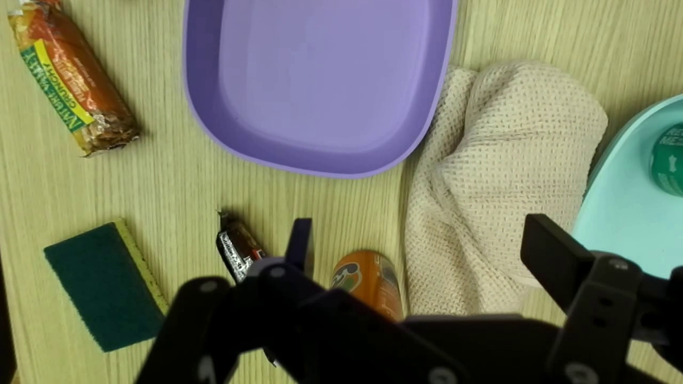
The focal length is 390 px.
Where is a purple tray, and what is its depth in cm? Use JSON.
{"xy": [325, 79], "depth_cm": 30.2}
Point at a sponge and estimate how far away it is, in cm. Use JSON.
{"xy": [107, 288], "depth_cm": 33.7}
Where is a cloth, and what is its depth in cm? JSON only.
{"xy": [507, 176], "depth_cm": 24.7}
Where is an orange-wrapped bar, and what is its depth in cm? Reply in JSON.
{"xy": [74, 82], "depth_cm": 29.0}
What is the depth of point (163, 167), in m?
0.328
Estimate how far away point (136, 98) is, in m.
0.316
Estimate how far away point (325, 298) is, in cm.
9.3
